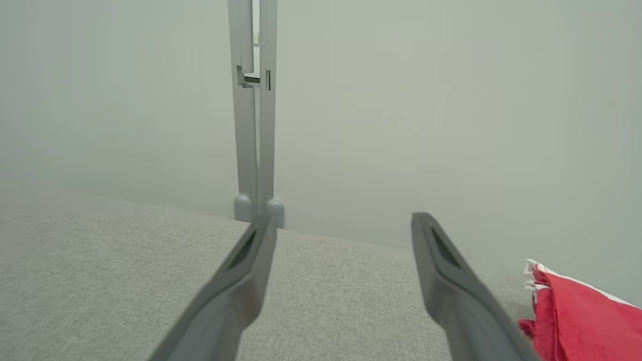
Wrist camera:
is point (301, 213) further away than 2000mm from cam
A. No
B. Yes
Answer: A.
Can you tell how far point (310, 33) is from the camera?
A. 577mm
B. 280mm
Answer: A.
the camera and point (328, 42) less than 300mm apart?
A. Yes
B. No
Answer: B.
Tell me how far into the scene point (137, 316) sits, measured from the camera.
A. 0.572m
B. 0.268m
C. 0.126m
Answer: B.
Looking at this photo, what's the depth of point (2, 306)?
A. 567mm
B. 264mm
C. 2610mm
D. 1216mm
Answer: B.
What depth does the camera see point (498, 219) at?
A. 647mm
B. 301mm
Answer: A.
